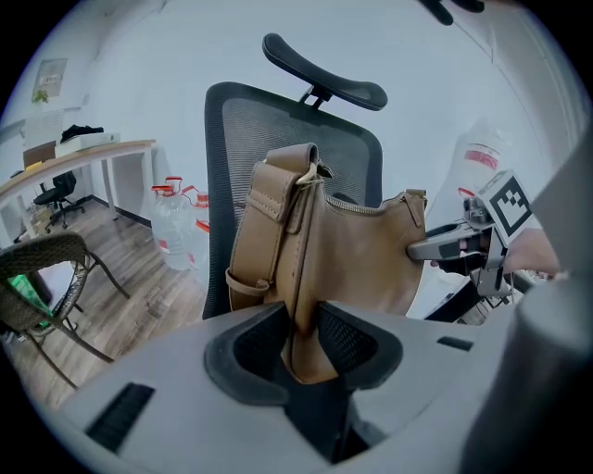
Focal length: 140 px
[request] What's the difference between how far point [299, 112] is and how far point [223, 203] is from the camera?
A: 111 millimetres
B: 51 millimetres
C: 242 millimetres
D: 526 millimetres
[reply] A
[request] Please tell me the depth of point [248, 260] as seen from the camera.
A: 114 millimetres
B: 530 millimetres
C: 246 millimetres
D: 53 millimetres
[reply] A
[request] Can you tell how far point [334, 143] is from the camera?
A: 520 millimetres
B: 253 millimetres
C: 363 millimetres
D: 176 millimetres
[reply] C
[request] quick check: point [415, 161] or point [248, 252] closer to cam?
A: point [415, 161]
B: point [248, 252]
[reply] B
